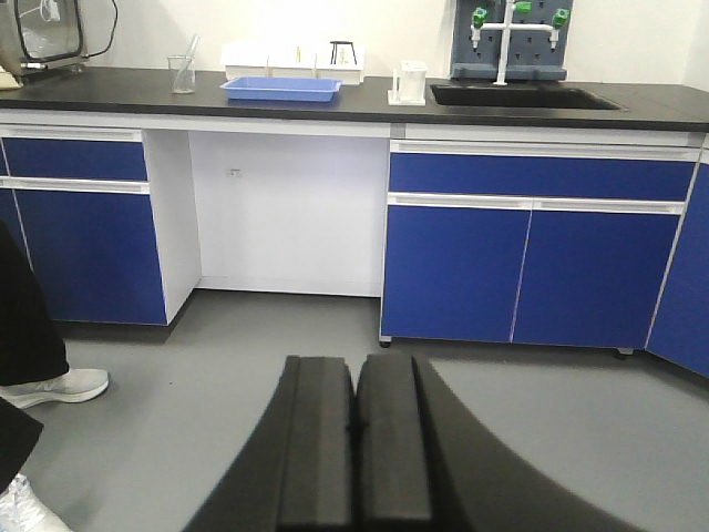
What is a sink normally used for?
It is used for washing things and draining away water.
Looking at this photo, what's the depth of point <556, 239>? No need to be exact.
About 1.5 meters from the camera.
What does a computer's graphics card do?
It processes and produces the images shown on the screen.
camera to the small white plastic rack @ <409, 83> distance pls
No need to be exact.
It's roughly 1.5 meters from the lens.
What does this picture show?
A lab-style room with a long dark countertop over blue and white cabinets, a sink with green-handled taps, a few items on the counter, and part of a person at the left.
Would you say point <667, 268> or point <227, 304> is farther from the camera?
I'd go with point <227, 304>.
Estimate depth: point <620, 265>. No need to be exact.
1.5 meters.
